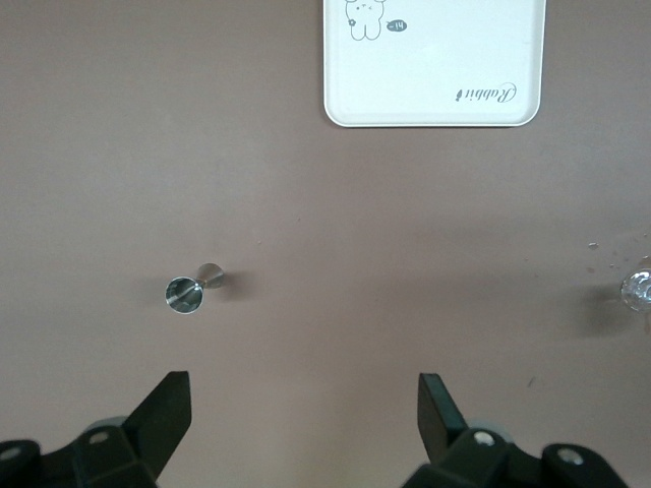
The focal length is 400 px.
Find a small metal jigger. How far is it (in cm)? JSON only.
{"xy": [188, 291], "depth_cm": 49.2}
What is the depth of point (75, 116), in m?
0.569
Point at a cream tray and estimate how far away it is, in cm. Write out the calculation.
Pixel: (432, 102)
Edges: (323, 64), (542, 64)
Size in pixels = 542 - 323 = 219 px
True size ~ 31.2 cm
Distance = focal length * true size / size in pixels = 400 * 31.2 / 219 = 57.0 cm
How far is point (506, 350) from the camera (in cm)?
61.8
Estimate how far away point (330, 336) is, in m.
0.615
